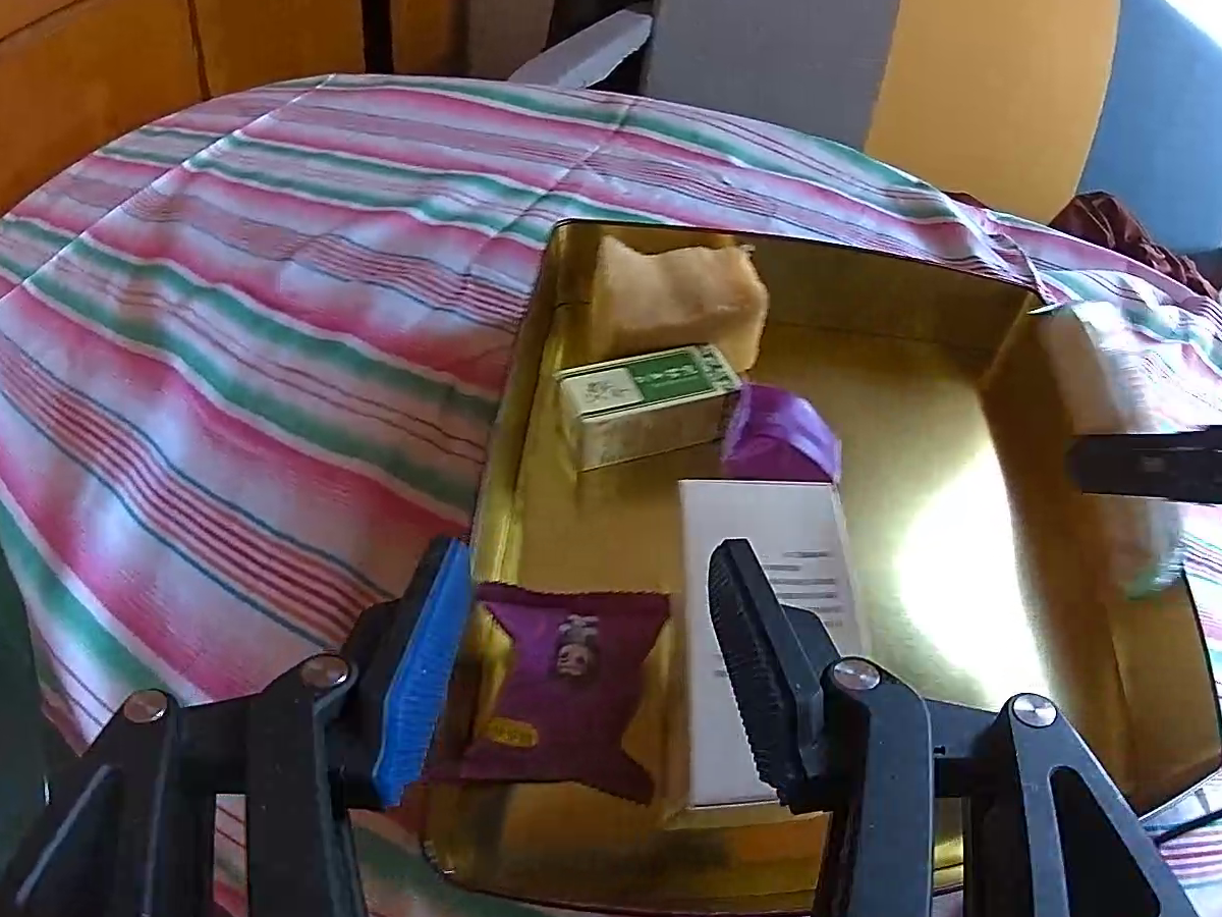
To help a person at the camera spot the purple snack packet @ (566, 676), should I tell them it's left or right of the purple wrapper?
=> left
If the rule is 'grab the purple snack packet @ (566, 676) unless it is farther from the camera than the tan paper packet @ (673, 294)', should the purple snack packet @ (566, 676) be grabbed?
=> yes
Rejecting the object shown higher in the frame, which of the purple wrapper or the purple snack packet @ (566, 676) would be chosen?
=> the purple snack packet
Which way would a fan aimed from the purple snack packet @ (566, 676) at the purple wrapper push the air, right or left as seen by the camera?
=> right
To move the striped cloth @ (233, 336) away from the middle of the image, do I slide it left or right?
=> left
